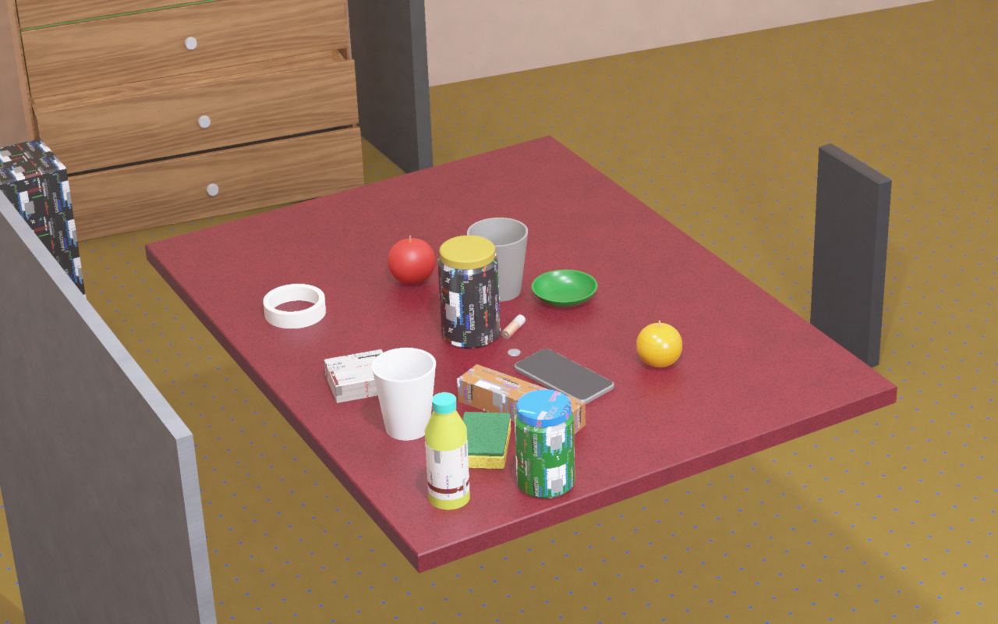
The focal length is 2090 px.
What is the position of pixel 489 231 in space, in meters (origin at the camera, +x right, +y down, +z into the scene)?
(-0.015, -0.123, 3.172)

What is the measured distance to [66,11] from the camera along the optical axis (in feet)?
15.037

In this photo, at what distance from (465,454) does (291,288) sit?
60.6cm

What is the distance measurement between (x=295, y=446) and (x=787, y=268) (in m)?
1.212

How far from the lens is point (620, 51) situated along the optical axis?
5.614m

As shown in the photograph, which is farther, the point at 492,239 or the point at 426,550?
the point at 492,239

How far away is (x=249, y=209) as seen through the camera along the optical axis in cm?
488.2

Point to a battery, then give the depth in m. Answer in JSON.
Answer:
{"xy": [513, 327], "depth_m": 3.062}

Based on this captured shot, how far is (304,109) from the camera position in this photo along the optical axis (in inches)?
189.73

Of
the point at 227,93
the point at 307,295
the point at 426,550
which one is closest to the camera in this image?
the point at 426,550

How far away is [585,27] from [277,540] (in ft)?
7.269

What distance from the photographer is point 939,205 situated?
4806 millimetres

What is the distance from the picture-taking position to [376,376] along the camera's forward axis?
2.794 metres

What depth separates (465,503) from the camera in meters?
2.704

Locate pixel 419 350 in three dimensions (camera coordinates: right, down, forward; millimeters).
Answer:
(-109, 53, 2841)

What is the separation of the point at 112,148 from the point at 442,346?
1886mm

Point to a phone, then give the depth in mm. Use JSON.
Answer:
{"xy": [564, 375], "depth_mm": 2951}

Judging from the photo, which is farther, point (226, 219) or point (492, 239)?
point (226, 219)

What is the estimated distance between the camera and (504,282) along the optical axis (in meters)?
3.133
